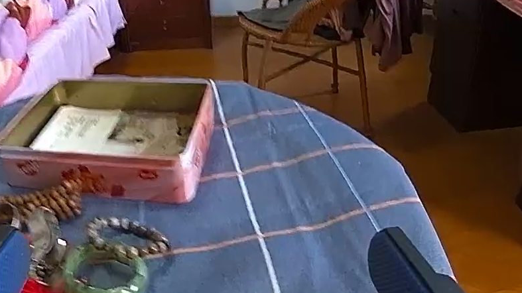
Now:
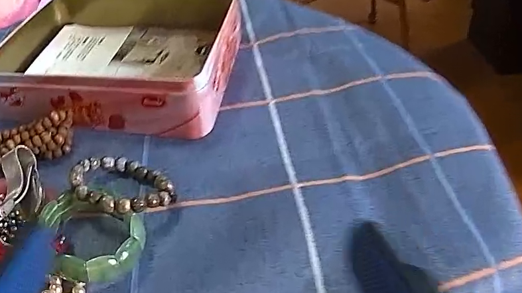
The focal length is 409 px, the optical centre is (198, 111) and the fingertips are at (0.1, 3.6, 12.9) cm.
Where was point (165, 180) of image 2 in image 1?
[160, 234]
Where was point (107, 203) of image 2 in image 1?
[119, 250]
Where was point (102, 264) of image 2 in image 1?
out of view
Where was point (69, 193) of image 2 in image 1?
[86, 245]
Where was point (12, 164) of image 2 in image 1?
[38, 223]
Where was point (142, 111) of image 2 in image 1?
[139, 182]
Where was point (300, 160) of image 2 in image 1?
[263, 217]
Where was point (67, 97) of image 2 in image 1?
[76, 170]
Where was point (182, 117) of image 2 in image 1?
[170, 187]
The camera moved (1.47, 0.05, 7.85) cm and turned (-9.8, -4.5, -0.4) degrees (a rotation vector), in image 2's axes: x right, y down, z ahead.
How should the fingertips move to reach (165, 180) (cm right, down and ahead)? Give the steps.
Same point in image 1: (160, 234)
Lens distortion: small
Corrected for the turn = (160, 234) rotated by (9.8, 4.5, 0.4) degrees = (192, 160)
Parallax in x = 192 - 165 = 27 px
Pixels from centre = 192 - 198 = -6 px
Depth = (focal length * move right - pixels from centre * move ahead) / parallax = (409 * 1.47 - (-6) * 7.85) / 27 = (601.23 - (-47.1)) / 27 = 648.33 / 27 = 24.0 cm
Right of the camera = (x - centre x) * depth / focal length = (165 - 198) * 24.0 / 409 = -1.9 cm
Down from the camera = (y - centre y) * depth / focal length = (180 - 111) * 24.0 / 409 = 4.0 cm
Offset = (right, down, depth) - fingertips = (-1.9, 4.0, 24.0) - (0.1, 3.6, 12.9) = (-2.0, 0.4, 11.1) cm
Would the fingertips close on that exact spot? no
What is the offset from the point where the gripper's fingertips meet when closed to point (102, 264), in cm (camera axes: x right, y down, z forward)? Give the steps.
Same point in image 1: out of view, so can't triangulate
Estimated depth ≈ 18.6 cm
Right of the camera ≈ -4.7 cm
Down from the camera ≈ 7.5 cm
Offset = (right, down, depth) - fingertips = (-4.7, 7.5, 18.6) - (0.1, 3.6, 12.9) = (-4.8, 3.9, 5.7) cm
Would the fingertips close on that exact spot? no
